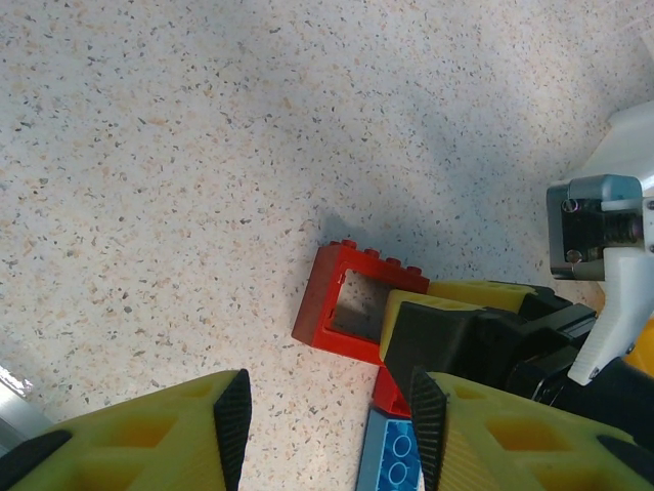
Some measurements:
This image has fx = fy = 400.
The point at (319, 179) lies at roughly 25.0 cm from the camera.
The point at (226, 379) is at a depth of 8.2 cm.
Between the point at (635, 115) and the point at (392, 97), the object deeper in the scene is the point at (635, 115).
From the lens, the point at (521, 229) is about 32.1 cm away.
